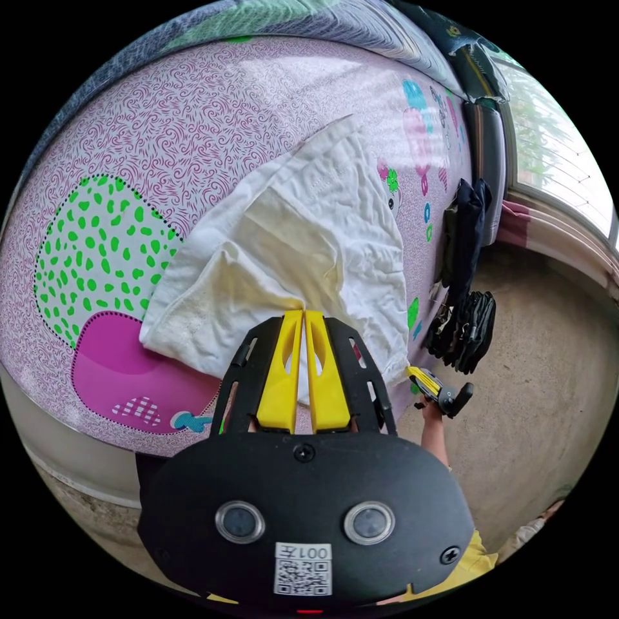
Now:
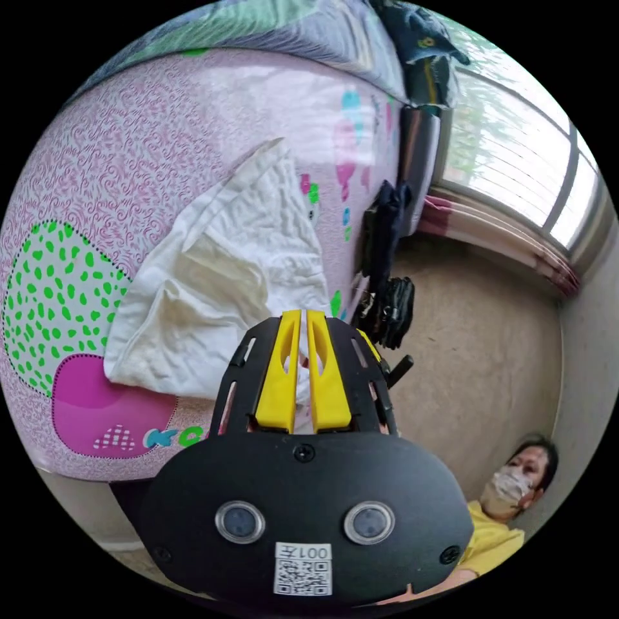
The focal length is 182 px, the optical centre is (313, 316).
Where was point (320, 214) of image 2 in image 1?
[400, 204]
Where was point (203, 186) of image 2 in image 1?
[271, 154]
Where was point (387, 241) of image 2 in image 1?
[471, 246]
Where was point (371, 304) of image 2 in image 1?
[449, 319]
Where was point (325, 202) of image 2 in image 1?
[405, 192]
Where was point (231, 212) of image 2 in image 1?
[302, 180]
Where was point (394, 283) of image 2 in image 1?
[475, 297]
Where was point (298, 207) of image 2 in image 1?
[377, 188]
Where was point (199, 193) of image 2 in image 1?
[266, 160]
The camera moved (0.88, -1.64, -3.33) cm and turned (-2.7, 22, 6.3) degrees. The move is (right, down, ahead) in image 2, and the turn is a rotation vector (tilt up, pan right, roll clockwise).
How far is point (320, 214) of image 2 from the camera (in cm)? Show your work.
Same point in image 1: (400, 204)
Lens distortion: too large to triangulate
Depth by eye: about 29.6 cm
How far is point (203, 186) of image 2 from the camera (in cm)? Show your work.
Same point in image 1: (271, 154)
Lens distortion: too large to triangulate
Depth by eye: about 10.7 cm
